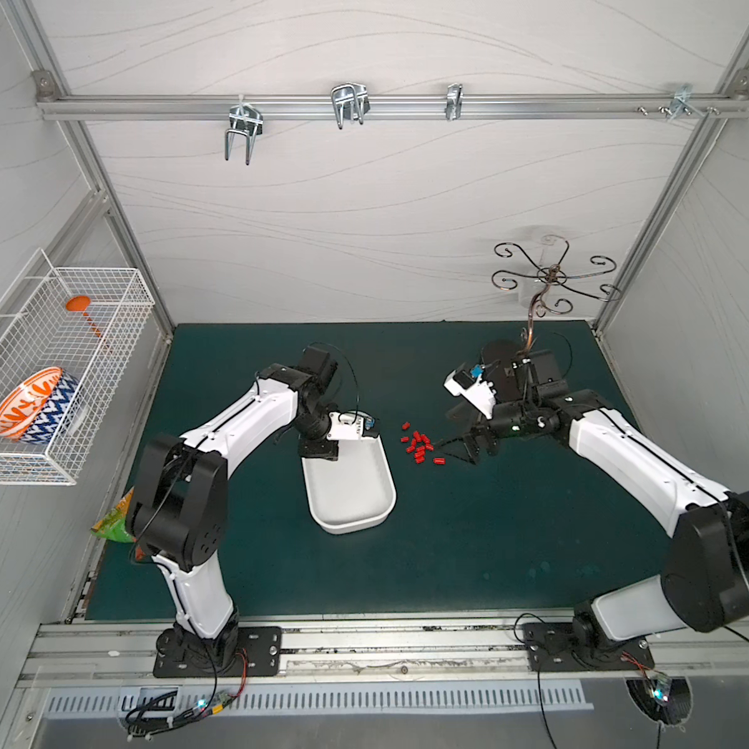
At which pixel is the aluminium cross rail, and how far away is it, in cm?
(50, 105), 77.9 cm
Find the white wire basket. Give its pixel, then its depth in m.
(27, 401), 0.662 m
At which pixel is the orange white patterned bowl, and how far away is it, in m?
(34, 413), 0.584 m
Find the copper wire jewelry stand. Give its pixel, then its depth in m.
(552, 280), 0.883 m
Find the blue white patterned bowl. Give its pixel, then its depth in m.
(55, 418), 0.597 m
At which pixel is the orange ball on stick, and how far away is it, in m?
(78, 304), 0.813 m
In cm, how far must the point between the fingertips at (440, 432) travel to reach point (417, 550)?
23.6
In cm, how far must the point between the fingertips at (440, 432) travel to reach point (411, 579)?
27.6
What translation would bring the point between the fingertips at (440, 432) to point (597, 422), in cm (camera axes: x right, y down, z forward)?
16.7, -4.5, -22.8
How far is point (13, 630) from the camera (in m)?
0.72
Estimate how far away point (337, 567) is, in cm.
84.7
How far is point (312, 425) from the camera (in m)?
0.77
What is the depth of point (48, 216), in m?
0.81
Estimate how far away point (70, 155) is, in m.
0.87
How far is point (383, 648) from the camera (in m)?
0.77
